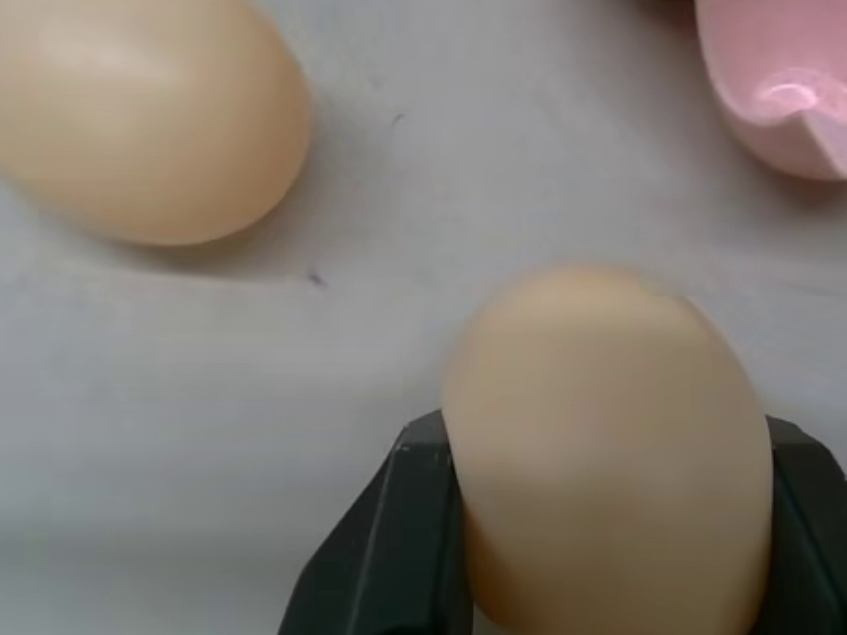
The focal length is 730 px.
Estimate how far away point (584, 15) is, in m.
0.124
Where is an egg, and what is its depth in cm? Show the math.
Position in the image: (604, 420)
Endpoints: (464, 503), (770, 457)
Apparent size = sqrt((770 - 464)**2 + (503 - 457)**2) = 309 px
True size ~ 3.2 cm
Depth = focal length * true size / apparent size = 730 * 3.2 / 309 = 7.6 cm
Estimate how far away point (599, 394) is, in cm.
7.2
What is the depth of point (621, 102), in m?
0.120
